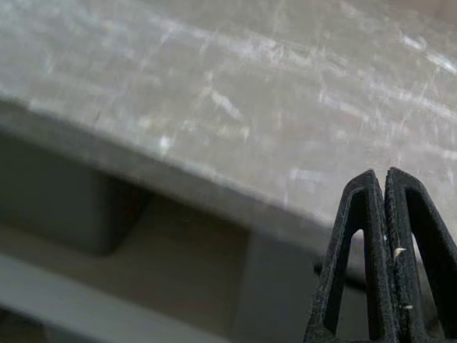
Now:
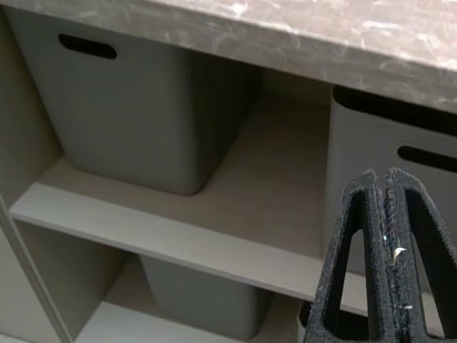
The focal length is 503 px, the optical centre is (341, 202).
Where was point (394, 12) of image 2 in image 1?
[323, 158]
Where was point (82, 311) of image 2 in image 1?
out of view
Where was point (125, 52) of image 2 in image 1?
hidden
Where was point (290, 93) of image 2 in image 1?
hidden
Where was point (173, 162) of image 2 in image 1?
[84, 225]
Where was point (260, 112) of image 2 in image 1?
hidden
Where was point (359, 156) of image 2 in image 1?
[276, 263]
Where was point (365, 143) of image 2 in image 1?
[283, 254]
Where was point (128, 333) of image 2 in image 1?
out of view
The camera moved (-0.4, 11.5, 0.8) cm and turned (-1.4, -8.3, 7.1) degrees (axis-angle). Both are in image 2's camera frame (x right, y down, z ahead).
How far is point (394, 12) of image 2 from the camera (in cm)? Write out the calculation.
In image 1: (323, 158)
Lens distortion: small
Corrected for the turn = (323, 158) rotated by (1.4, 8.3, -7.1) degrees = (390, 143)
Parallax in y = 143 - 12 = 131 px
Pixels from centre = 143 - 202 = -59 px
Depth = (focal length * move down - pixels from centre * move ahead) / parallax = (503 * 11.5 - (-59) * 0.8) / 131 = (5784.5 - (-47.2)) / 131 = 5831.7 / 131 = 44.5 cm
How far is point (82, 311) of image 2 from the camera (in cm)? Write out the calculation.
In image 1: out of view, so can't triangulate
Estimated depth: about 103.5 cm
